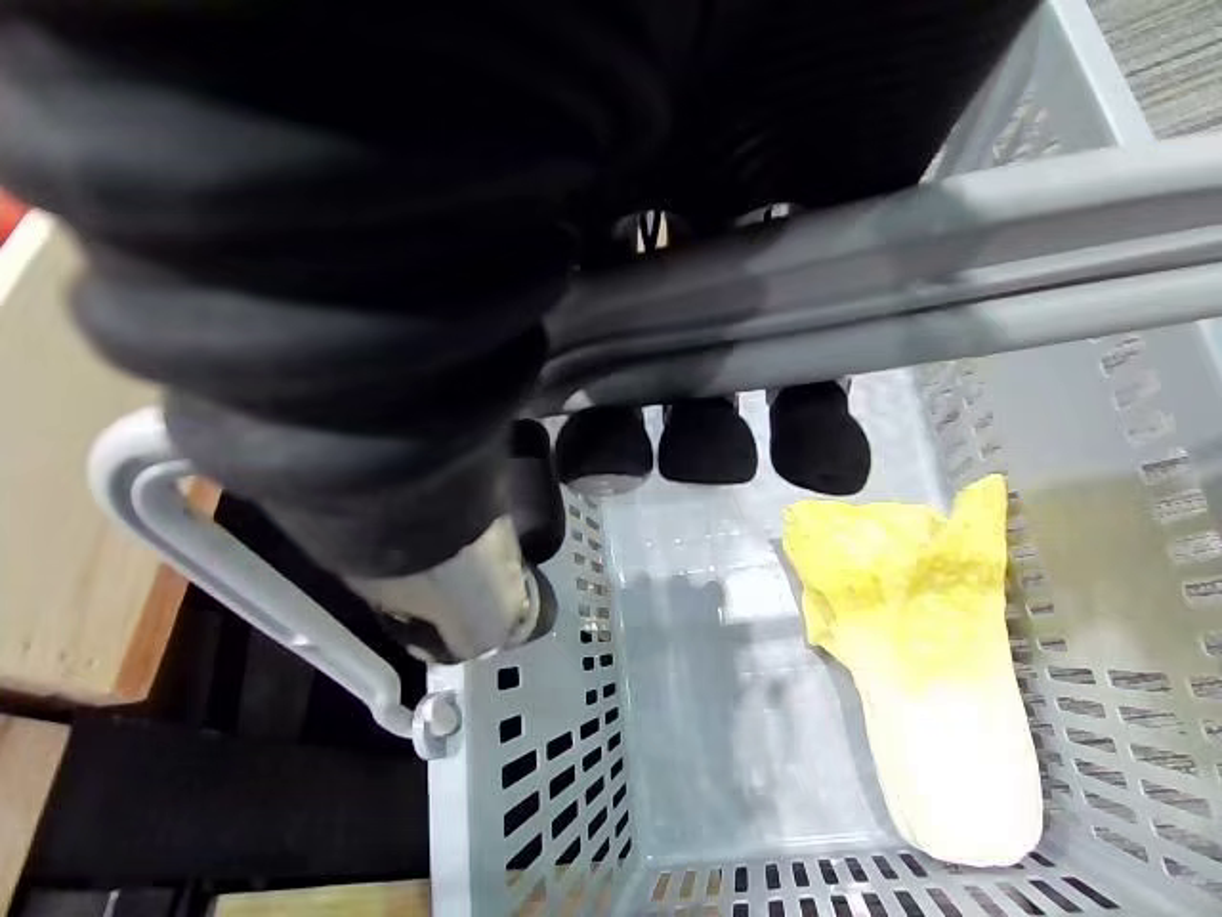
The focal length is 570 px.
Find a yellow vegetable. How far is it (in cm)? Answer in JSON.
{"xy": [902, 581], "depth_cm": 28.5}
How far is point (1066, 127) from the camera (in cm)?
19.5
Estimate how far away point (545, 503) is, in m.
0.109
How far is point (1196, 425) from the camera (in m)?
0.165
